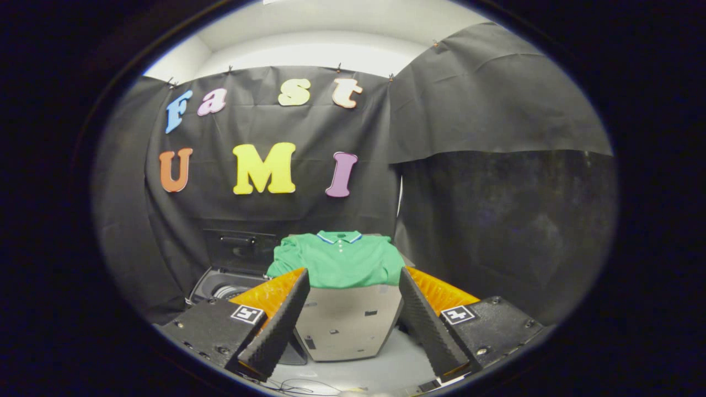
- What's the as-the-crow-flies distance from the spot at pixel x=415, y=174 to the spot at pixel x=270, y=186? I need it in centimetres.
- 78.7 cm or so.
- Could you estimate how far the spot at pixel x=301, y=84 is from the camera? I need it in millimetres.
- It's roughly 830 mm from the lens.
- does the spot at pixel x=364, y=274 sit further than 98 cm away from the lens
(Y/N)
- N
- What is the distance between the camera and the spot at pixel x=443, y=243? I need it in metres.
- Close to 0.719 m.
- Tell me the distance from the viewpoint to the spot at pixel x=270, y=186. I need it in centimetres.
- About 89.1 cm.
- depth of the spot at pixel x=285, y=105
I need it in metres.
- Estimated at 0.835 m.
